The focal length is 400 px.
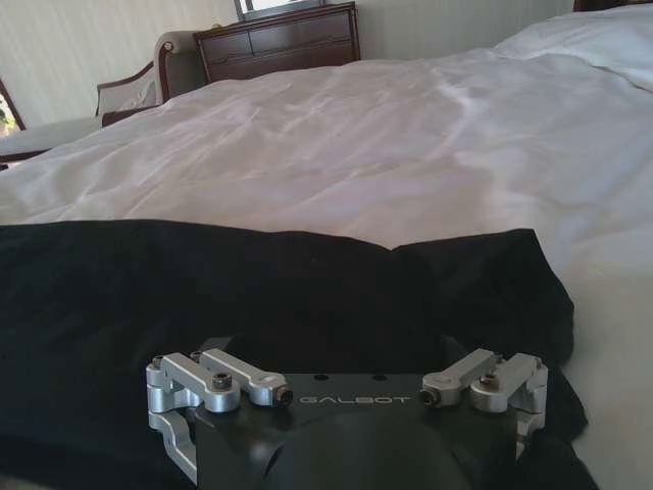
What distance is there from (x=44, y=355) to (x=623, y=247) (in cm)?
34.2

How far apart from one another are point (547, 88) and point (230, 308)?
57.5cm

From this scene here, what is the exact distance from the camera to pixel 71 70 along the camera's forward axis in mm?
3447

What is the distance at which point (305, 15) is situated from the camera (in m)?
2.657

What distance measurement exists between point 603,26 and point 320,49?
229.6cm

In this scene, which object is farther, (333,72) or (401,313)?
(333,72)

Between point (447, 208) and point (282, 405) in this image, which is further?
point (447, 208)

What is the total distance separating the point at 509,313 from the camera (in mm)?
206

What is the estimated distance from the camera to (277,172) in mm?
473

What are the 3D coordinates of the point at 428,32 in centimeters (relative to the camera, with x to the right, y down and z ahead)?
(81.0, -165.9, 304.1)

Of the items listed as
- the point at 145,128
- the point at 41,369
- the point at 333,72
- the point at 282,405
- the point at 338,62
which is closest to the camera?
the point at 282,405

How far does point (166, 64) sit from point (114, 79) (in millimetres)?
1101

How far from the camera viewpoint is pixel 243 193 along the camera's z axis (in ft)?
1.329

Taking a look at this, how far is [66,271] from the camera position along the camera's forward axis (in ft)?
0.866

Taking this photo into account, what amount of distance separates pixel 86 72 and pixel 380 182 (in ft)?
13.118

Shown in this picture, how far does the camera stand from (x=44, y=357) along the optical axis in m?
0.210

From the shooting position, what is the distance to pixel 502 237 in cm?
22.7

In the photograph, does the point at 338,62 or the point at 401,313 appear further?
the point at 338,62

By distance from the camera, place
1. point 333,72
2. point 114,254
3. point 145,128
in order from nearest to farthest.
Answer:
point 114,254 < point 145,128 < point 333,72

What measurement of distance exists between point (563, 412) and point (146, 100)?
10.602ft

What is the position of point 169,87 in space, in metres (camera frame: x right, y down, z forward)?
(-1.064, -1.127, 2.774)

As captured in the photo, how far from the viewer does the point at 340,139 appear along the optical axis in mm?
543

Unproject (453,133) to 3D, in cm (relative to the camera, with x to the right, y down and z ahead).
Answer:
(16.6, -14.6, 50.3)
